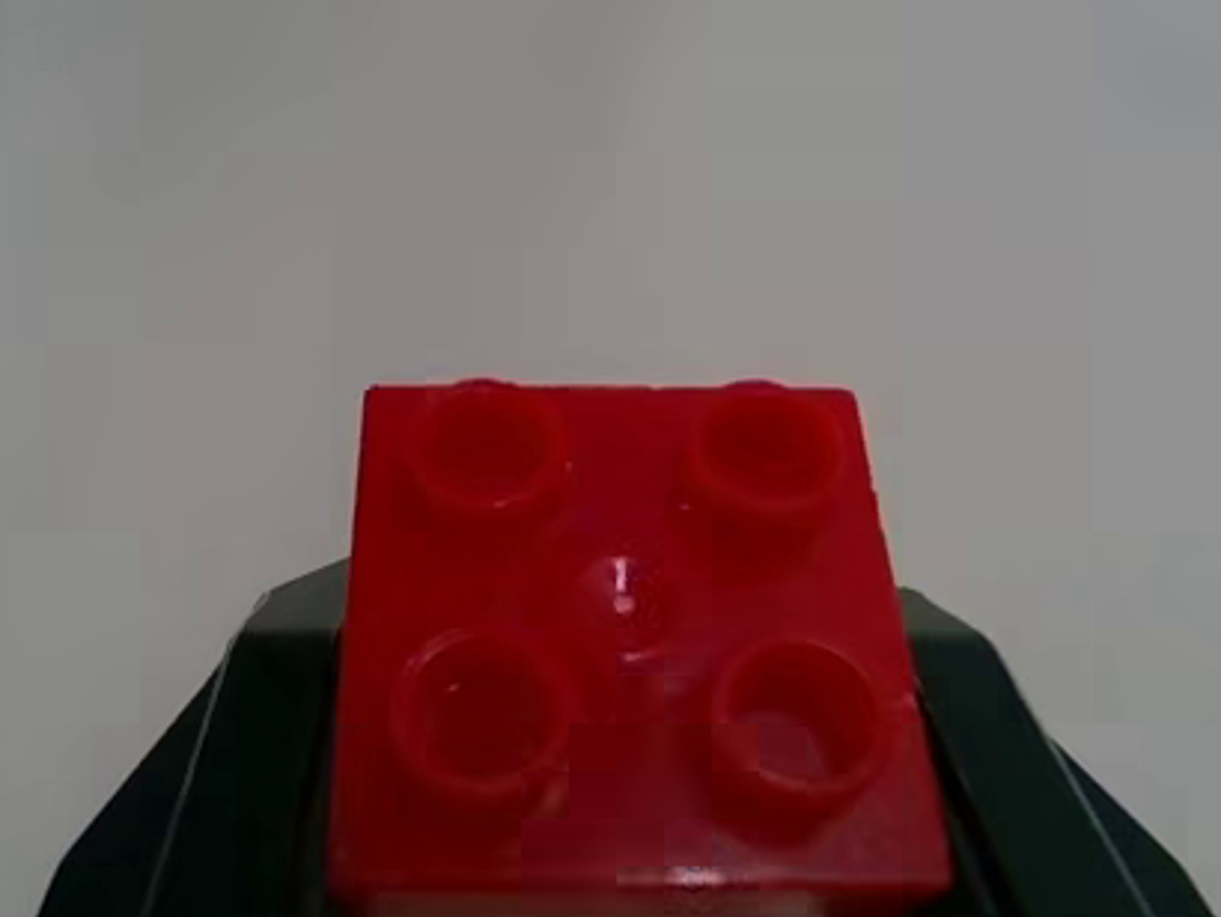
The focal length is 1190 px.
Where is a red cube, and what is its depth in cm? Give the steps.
Pixel: (635, 784)
Edge pixels: (342, 695), (917, 701)
Span in the image = √((917 - 342)² + (701 - 695)²) = 575 px
Physical span ≈ 3.2 cm
Distance = focal length · physical span / span in the image = 1190 · 3.2 / 575 = 6.6 cm
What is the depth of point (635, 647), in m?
0.067
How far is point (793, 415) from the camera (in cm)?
7.2
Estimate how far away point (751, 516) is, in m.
0.069
